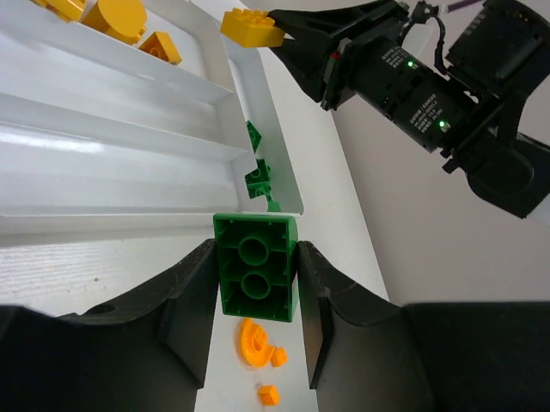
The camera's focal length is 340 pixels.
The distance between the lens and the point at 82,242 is 9.5 inches.
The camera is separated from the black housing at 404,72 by 11.7 inches.
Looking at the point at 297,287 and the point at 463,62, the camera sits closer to the point at 297,287.
